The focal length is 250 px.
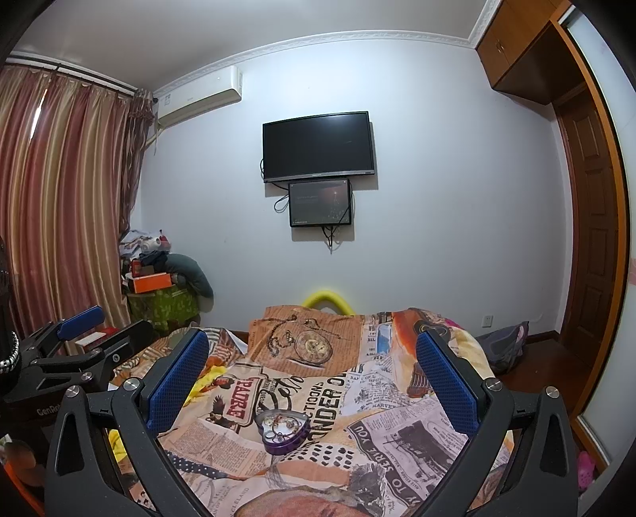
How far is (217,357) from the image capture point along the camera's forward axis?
3.412 feet

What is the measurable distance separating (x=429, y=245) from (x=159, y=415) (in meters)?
1.649

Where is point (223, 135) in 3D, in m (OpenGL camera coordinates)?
(-0.679, 1.009, -1.673)

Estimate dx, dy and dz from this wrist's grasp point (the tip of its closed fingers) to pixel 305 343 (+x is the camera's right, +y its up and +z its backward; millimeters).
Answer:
(-17, -232, -665)

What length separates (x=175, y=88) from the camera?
1.620 meters

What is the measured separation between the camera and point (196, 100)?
60.28 inches

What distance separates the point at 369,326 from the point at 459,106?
1.655 metres

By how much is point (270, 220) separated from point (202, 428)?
1.453 m

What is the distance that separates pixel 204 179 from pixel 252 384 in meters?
1.709

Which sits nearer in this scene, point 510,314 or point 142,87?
point 510,314

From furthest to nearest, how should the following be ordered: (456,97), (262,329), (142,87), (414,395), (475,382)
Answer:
1. (142,87)
2. (456,97)
3. (262,329)
4. (414,395)
5. (475,382)

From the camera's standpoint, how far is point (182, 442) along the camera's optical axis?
33.0cm

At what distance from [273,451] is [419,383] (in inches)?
15.93

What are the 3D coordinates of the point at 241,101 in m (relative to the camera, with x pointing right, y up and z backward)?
(-0.542, 1.291, -1.600)

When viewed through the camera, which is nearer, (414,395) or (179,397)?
(179,397)

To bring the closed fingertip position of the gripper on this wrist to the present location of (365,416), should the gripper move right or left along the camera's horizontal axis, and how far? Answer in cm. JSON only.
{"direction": "right", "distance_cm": 10.3}

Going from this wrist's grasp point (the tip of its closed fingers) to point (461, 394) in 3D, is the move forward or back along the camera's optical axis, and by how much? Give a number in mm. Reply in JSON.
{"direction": "back", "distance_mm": 65}

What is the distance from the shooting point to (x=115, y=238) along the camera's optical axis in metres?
1.487

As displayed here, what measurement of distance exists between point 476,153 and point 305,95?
1288 mm

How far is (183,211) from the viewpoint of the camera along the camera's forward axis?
1.833 m

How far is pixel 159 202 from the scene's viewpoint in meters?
1.884

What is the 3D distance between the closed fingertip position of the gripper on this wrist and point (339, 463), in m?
0.310

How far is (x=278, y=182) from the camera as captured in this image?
5.344 ft

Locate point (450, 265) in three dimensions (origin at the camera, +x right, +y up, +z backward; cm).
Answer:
(94.4, -1.3, -145.8)

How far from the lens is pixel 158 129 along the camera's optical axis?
1807mm

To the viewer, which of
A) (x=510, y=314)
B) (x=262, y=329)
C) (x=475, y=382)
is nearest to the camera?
(x=475, y=382)
